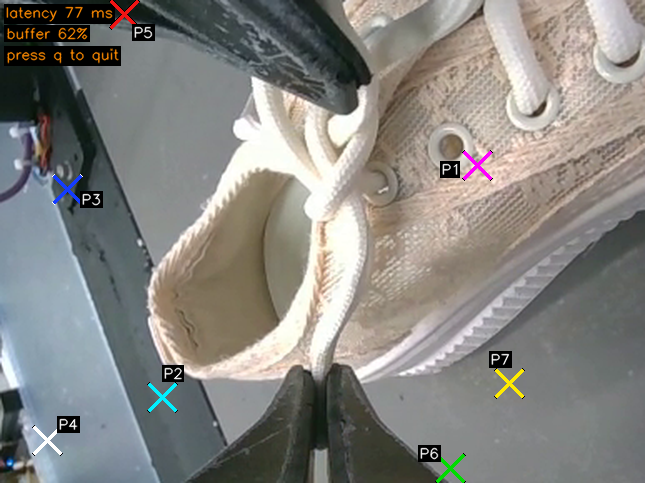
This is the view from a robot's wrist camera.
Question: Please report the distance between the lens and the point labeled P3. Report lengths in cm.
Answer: 50.7

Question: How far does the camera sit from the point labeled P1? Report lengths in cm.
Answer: 12.3

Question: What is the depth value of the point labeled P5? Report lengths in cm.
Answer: 9.4

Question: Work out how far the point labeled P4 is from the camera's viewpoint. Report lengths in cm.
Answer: 76.1

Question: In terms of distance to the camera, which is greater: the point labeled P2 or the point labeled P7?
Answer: point labeled P2

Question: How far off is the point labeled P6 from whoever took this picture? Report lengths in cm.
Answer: 22.8

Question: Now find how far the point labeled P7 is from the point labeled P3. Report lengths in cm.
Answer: 40.6

